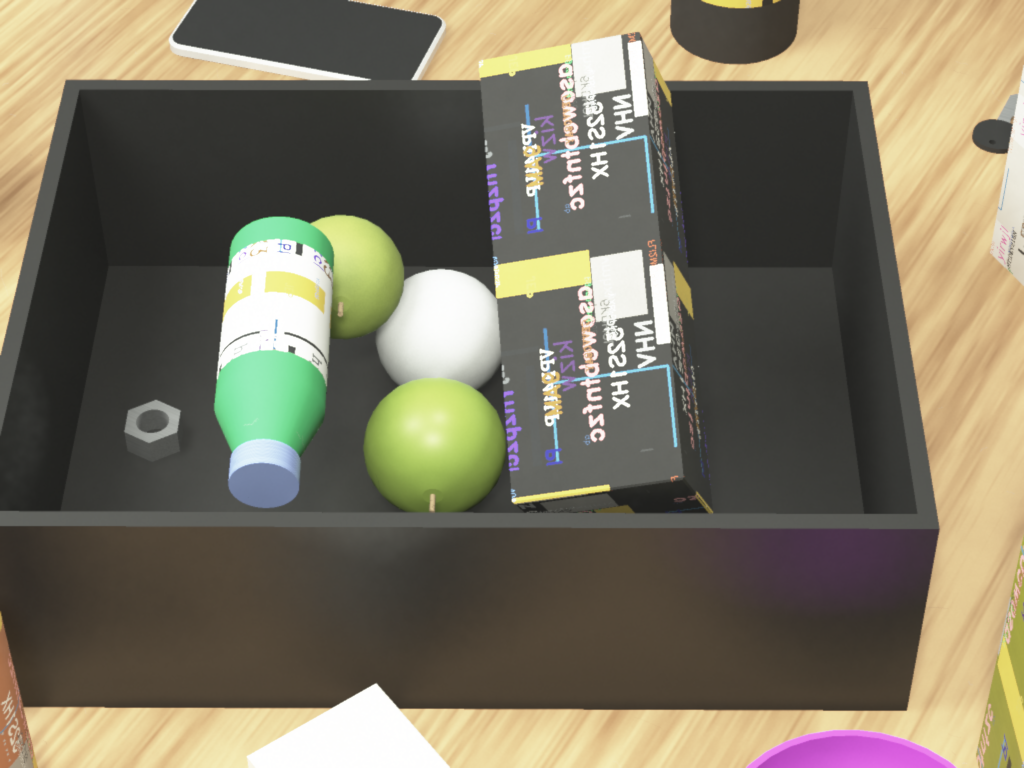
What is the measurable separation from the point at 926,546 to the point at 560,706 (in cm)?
18.4

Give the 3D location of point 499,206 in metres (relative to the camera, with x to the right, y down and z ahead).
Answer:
(-0.005, -0.077, 1.028)

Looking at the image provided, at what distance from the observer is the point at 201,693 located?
3.426ft

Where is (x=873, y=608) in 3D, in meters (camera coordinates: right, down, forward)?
(0.153, 0.095, 1.000)

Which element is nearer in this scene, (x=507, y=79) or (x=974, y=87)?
(x=507, y=79)

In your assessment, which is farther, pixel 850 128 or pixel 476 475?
pixel 850 128

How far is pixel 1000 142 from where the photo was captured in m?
1.329

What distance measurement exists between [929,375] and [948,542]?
0.372 feet

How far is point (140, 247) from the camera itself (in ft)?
4.099

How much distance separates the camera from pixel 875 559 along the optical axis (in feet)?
3.208

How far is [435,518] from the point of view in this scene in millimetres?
970

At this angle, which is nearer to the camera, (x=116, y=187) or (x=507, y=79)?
(x=507, y=79)

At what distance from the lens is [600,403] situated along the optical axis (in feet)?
3.249

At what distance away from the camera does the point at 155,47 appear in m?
1.403

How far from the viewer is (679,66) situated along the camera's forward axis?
1.387 metres

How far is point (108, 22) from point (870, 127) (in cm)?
50.4

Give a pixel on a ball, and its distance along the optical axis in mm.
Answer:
(442,331), 1139 mm

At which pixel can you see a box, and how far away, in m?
[593, 282], 1.007 m

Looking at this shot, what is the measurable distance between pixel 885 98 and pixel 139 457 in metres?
0.490
